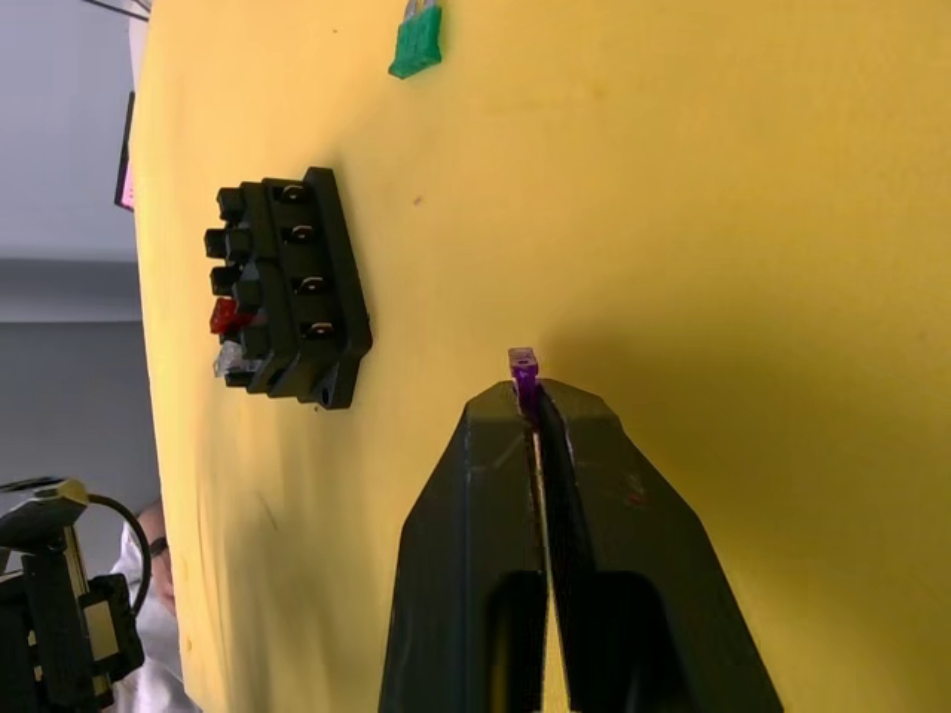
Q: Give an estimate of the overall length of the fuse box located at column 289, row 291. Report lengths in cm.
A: close to 7.5 centimetres
